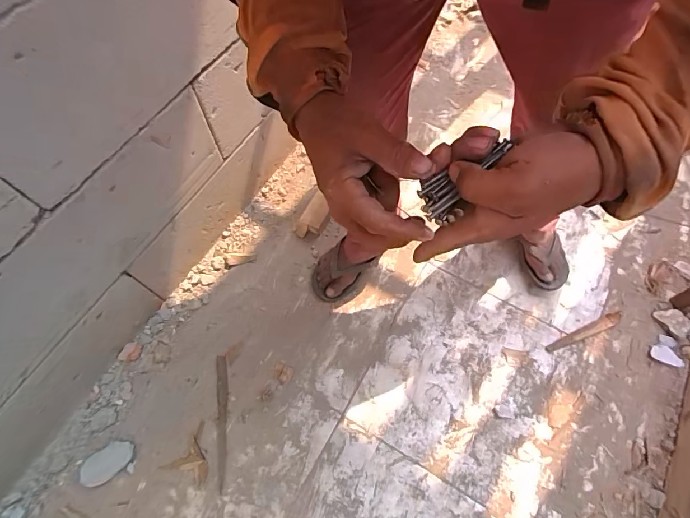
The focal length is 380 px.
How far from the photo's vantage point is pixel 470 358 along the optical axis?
2.778ft

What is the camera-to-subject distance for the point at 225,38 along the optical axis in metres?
0.649

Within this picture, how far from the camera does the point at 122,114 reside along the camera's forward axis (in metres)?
0.543

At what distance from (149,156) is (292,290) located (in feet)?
1.396

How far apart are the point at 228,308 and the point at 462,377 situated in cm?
55.1

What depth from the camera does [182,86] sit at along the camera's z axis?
61.5cm

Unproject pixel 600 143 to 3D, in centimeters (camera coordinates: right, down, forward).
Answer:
(15.2, -6.9, 22.6)

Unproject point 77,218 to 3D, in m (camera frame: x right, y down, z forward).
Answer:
(-0.396, -0.059, 0.564)

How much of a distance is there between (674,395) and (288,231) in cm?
93.2

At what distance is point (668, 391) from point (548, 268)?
353mm

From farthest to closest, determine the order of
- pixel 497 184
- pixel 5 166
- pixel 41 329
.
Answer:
pixel 41 329
pixel 5 166
pixel 497 184

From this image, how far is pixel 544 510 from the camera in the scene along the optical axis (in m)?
0.733

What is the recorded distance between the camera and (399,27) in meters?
0.460

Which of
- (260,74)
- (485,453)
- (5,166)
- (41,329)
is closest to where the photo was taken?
(260,74)

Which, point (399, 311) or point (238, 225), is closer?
point (399, 311)

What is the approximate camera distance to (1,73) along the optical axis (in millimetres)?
396

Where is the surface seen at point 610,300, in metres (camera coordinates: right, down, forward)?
(0.628, 0.097, 0.900)

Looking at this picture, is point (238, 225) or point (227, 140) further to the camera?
point (238, 225)

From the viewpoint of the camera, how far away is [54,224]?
21.11 inches

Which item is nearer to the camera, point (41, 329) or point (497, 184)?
point (497, 184)

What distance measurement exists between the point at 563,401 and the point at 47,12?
104.2 centimetres

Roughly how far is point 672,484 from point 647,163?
83.9 cm

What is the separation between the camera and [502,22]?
1.435ft
